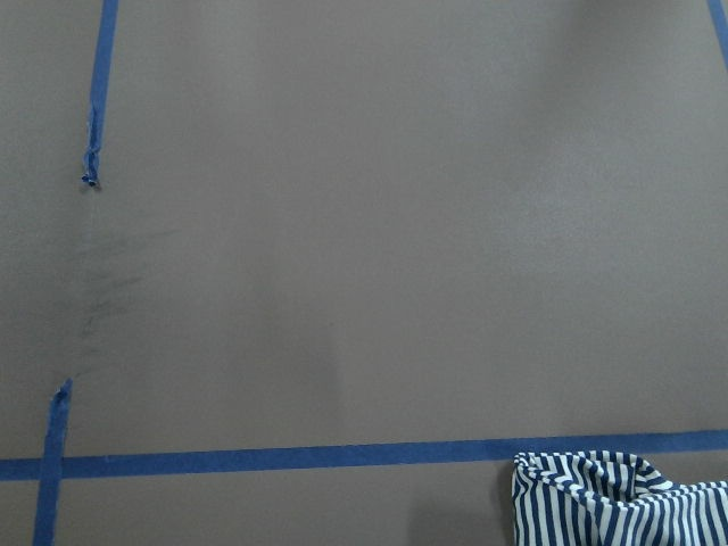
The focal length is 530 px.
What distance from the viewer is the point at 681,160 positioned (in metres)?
0.32

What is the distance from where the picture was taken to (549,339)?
0.28 m

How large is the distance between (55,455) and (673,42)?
436mm

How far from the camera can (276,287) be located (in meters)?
0.29

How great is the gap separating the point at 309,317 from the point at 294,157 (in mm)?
97

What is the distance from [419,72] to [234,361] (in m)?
0.21

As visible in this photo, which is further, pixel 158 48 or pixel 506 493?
pixel 158 48

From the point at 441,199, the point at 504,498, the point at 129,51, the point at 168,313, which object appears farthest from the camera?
the point at 129,51

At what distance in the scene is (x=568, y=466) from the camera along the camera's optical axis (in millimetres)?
255

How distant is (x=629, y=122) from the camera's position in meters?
0.33

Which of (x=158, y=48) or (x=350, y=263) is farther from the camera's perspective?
(x=158, y=48)

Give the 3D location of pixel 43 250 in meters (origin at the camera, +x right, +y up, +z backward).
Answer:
(-0.175, 0.014, -0.288)

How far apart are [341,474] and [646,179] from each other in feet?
0.80

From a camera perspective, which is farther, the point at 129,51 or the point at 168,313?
the point at 129,51

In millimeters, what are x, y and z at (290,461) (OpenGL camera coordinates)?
(-36, -91, -260)

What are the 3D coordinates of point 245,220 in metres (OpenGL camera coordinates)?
(-0.067, 0.031, -0.297)

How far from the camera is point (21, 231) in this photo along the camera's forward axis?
29.1cm

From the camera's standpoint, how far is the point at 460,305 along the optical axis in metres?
0.29

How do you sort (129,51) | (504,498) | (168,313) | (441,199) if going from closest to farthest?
(504,498) → (168,313) → (441,199) → (129,51)

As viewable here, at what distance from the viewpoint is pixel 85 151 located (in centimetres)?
30.6

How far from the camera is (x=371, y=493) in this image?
257 millimetres

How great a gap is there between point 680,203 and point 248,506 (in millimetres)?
292

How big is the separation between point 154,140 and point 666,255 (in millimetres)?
302
